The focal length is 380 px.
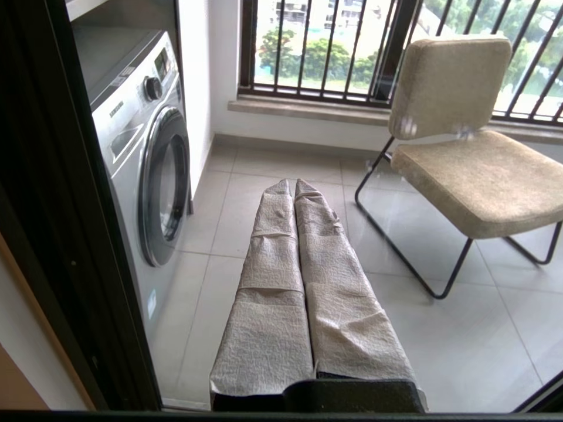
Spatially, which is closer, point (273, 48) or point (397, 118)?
point (397, 118)

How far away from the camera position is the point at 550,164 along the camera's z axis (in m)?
1.570

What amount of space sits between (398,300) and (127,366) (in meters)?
1.037

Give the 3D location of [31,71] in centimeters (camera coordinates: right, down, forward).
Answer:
(-26.4, -14.8, 39.2)

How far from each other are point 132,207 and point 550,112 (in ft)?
7.180

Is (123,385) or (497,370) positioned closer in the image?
(123,385)

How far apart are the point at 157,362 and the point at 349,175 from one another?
1.338 meters

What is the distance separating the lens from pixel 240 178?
6.397 feet

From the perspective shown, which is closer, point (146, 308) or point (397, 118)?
point (146, 308)

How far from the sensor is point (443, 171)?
1.474 meters

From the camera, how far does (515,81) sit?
1.989 metres

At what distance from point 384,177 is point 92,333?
1674 millimetres

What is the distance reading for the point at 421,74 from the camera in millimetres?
1476

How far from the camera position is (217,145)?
84.20 inches

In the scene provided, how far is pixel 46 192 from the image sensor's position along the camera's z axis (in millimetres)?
493

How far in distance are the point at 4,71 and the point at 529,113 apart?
2.362m

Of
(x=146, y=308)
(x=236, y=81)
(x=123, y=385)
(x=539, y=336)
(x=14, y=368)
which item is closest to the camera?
(x=14, y=368)

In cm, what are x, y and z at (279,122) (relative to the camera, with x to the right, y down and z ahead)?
(-1.3, -47.1, 208.7)

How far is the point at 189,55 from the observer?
140.8cm

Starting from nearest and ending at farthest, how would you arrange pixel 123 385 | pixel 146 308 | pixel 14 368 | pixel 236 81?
pixel 14 368 → pixel 123 385 → pixel 146 308 → pixel 236 81

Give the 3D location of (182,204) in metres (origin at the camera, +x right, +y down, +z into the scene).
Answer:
(-0.342, -0.020, 1.304)

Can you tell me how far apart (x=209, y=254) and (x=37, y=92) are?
1190 millimetres

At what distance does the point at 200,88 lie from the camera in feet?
5.583
